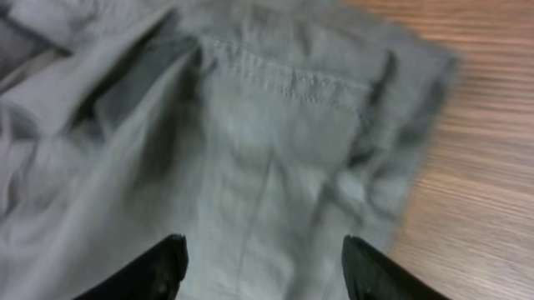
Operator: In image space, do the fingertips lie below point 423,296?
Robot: no
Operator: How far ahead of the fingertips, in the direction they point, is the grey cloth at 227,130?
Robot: 72 mm
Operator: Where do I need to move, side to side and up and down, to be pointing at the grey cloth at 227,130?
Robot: 21 mm to the left / 17 mm up
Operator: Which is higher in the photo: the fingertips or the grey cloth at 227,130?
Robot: the grey cloth at 227,130
